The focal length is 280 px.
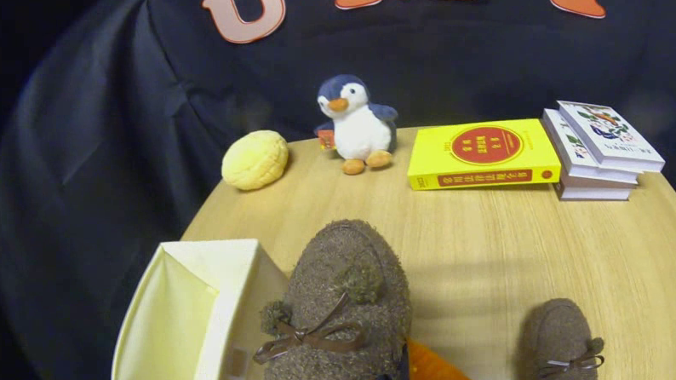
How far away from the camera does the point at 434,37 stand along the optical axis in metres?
0.530

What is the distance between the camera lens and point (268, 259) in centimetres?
26.0

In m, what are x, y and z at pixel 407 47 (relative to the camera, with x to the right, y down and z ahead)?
(0.142, -0.399, 0.574)

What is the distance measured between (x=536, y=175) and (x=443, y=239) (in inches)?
7.94

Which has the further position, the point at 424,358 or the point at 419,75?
the point at 419,75

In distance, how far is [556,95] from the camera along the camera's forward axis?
18.94 inches

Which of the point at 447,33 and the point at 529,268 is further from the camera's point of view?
the point at 447,33

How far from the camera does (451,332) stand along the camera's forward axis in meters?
0.268

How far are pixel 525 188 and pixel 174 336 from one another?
2.051 ft

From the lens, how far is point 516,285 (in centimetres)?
28.4

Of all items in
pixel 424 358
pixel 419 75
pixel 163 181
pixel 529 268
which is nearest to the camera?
pixel 424 358

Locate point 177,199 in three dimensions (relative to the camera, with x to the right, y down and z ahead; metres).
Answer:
(-0.665, 0.019, 1.016)

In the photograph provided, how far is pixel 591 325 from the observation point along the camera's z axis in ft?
0.630

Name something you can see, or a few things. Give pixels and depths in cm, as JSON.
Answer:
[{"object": "table", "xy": [485, 251], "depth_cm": 34.3}, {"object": "yellow bun-shaped toy", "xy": [254, 159], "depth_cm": 60.7}, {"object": "booth wall", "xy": [434, 56], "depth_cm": 56.4}, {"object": "plush penguin", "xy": [355, 123], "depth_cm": 54.6}, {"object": "yellow book", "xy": [484, 153], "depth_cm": 43.5}, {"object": "light wooden tabletop", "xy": [520, 251], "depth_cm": 32.1}]

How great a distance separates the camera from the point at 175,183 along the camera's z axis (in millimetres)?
994

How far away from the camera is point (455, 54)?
1.766ft

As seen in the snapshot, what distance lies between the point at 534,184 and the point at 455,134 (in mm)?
195

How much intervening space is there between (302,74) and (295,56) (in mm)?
68
